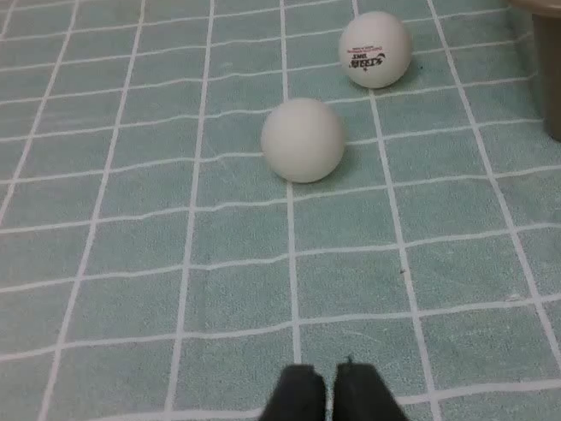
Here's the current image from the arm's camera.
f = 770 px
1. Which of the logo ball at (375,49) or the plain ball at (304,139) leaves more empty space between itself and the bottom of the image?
the logo ball
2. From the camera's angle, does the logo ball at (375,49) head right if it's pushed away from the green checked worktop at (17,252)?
yes
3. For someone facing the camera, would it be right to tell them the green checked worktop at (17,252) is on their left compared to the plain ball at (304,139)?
no
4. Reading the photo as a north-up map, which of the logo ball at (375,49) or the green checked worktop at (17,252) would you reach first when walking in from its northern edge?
the logo ball
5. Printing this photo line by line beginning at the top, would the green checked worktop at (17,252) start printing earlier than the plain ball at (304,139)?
no
